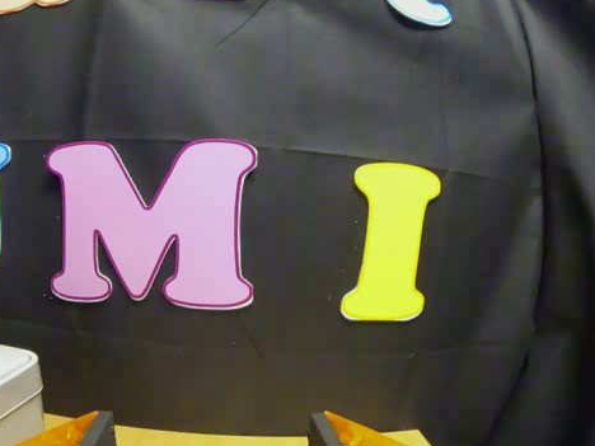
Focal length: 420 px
When point (155, 173) and point (37, 398) are compared by distance to the camera, the closer is point (37, 398).
The camera sees point (85, 24) at a depth of 57.8 centimeters.
The estimated depth of point (415, 216) from the camera is 67.9 centimeters.
From the viewpoint of this photo, point (116, 5) is 58.7 centimeters away.
In the real scene, point (37, 398) and point (85, 24) are separated by 69.3 centimeters, point to point.
